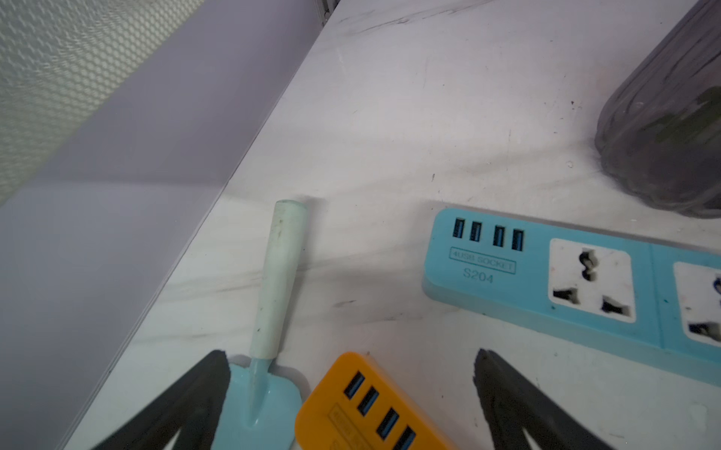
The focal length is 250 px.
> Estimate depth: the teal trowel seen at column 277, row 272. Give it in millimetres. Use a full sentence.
The z-distance from the camera to the teal trowel seen at column 277, row 272 is 176 millimetres.
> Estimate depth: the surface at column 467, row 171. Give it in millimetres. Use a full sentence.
The z-distance from the camera to the surface at column 467, row 171 is 204 millimetres.
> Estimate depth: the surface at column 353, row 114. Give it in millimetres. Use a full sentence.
The z-distance from the camera to the surface at column 353, row 114 is 274 millimetres.
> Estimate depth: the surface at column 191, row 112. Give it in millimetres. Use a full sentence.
The z-distance from the camera to the surface at column 191, row 112 is 250 millimetres.
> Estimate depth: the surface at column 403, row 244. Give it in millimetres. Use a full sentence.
The z-distance from the camera to the surface at column 403, row 244 is 188 millimetres.
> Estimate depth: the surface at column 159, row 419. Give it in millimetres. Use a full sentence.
The z-distance from the camera to the surface at column 159, row 419 is 64 millimetres.
